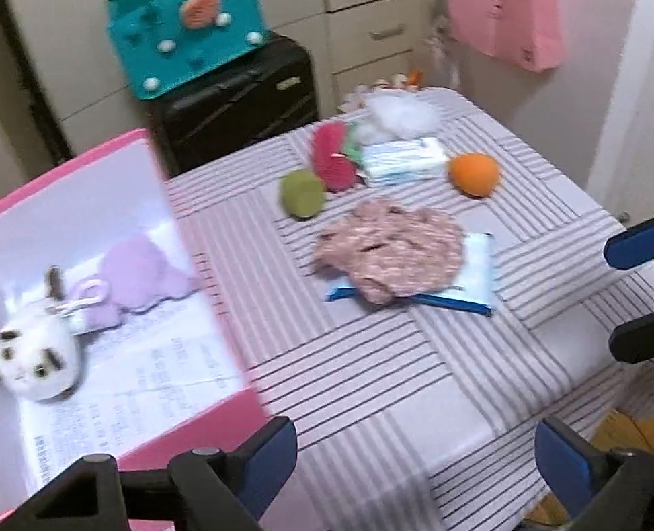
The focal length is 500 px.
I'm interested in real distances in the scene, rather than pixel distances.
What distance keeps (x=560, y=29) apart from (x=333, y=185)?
2.526 ft

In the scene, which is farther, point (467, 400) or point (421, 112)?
point (421, 112)

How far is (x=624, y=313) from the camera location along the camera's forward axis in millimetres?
350

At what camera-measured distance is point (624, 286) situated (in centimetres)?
36.8

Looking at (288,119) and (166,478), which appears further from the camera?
(288,119)

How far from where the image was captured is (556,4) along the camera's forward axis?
860mm

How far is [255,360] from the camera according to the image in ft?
1.213

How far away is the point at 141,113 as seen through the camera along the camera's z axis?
1111 millimetres

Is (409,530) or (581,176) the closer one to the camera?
(409,530)

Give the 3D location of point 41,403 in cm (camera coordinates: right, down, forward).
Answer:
(-24.4, 10.7, 36.1)

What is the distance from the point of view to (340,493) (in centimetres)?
29.4

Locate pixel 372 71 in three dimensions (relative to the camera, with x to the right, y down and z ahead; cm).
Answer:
(11.5, -55.8, 136.6)

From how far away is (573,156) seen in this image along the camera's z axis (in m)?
1.049

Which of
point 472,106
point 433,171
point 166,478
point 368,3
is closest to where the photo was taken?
point 166,478

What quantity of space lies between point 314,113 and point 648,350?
1.034m

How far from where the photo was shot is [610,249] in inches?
7.79

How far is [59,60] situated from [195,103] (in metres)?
0.354

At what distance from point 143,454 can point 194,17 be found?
84.6cm

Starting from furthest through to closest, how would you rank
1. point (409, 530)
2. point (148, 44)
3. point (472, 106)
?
point (148, 44) → point (472, 106) → point (409, 530)

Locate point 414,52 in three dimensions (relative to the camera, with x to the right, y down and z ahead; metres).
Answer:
(0.234, -0.628, 1.361)

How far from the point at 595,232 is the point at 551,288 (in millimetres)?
89

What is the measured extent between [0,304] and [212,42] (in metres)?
0.700

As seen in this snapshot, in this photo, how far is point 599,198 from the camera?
109.1 centimetres
